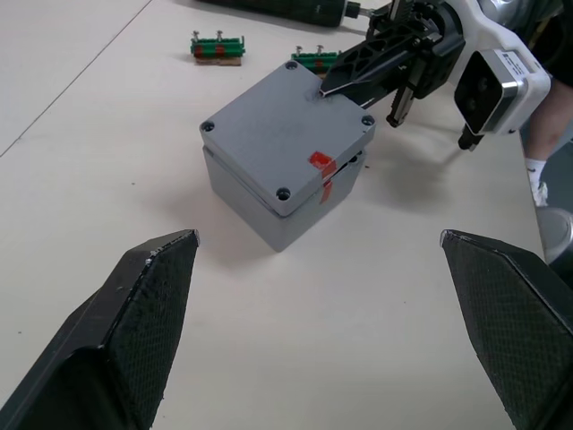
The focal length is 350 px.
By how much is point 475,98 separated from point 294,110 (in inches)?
4.38

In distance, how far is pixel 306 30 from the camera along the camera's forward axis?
1.197 ft

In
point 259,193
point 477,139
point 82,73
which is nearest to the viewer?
point 259,193

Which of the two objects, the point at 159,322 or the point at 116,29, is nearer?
the point at 159,322

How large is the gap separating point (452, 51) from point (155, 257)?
211mm

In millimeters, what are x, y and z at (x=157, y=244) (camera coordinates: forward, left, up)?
(83, 31, -7)

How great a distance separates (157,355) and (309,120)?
0.15 metres

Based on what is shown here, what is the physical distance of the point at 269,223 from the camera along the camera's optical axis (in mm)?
203

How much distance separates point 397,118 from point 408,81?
3.9 centimetres

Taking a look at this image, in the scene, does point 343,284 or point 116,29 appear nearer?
point 343,284

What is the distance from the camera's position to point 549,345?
6.0 centimetres

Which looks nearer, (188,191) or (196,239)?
(196,239)

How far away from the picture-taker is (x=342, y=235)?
0.787 ft

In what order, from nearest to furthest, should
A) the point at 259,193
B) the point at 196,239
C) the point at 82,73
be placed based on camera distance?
the point at 196,239 → the point at 259,193 → the point at 82,73

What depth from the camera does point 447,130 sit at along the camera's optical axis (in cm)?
30.9

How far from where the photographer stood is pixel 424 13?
0.22 metres

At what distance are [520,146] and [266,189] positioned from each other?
26.1cm

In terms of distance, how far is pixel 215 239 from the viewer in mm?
229

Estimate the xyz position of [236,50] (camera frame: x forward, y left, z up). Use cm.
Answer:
(31.8, 4.6, 14.8)

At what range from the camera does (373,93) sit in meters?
0.22

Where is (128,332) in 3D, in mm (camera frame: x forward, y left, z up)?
(62, 28, -21)

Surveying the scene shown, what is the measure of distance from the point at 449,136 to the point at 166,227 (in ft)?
0.80

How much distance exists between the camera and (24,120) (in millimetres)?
272
